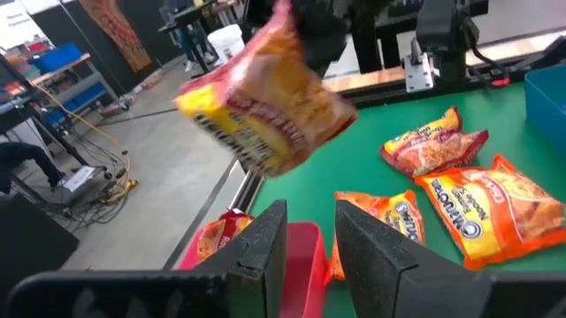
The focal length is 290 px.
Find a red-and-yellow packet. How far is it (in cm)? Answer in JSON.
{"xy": [504, 217], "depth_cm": 30.0}
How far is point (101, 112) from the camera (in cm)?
469.2
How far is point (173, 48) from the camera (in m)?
5.754
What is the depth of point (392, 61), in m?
0.989
